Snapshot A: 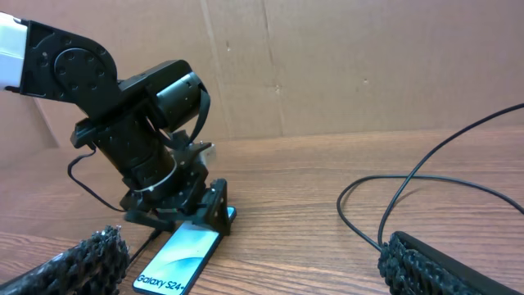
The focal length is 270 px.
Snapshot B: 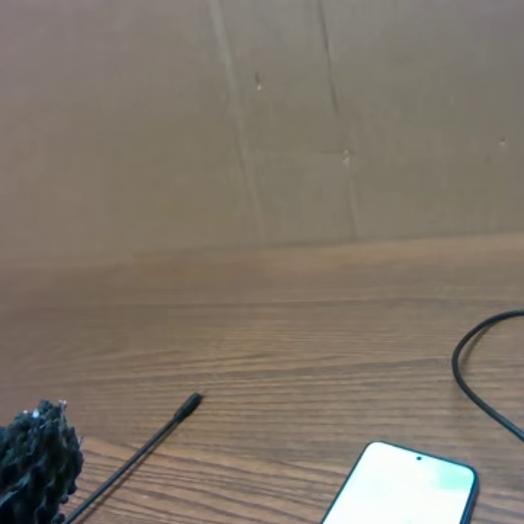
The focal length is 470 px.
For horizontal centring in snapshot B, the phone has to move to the left.
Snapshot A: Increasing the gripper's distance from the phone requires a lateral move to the right.
